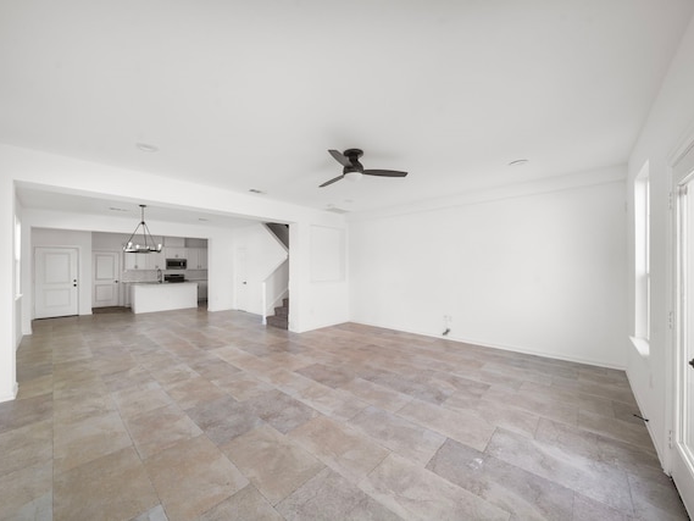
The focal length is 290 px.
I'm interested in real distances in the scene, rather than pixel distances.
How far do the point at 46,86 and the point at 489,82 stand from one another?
3.17 m

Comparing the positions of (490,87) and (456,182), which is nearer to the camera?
(490,87)

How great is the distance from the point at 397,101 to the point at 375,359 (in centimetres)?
357

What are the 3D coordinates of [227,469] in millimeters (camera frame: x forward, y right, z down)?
(2060, -866, 1502)

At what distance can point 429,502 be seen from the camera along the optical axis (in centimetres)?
182

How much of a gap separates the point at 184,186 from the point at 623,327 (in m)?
6.58

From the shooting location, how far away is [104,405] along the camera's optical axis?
2.95m

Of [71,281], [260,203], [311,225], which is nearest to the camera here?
[260,203]

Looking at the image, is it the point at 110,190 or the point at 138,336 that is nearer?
the point at 110,190

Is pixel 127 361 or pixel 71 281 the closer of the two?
pixel 127 361

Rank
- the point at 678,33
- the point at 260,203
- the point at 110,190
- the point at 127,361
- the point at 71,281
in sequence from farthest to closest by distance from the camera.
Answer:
the point at 71,281 → the point at 260,203 → the point at 127,361 → the point at 110,190 → the point at 678,33

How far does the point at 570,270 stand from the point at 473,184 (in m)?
1.90

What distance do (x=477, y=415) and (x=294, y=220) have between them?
4.72 meters

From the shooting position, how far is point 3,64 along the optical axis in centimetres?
178

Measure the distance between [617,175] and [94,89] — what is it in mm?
5823

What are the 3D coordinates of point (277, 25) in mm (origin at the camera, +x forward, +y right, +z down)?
(1551, -378, -1266)

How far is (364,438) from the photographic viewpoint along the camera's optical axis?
2.47m

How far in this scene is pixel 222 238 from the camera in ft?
31.2

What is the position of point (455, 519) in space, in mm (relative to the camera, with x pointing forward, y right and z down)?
(1707, 621, 1492)

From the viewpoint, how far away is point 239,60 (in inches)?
71.4

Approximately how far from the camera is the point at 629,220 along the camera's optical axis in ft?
12.1

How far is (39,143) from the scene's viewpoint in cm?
294

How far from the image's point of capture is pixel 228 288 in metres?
9.57
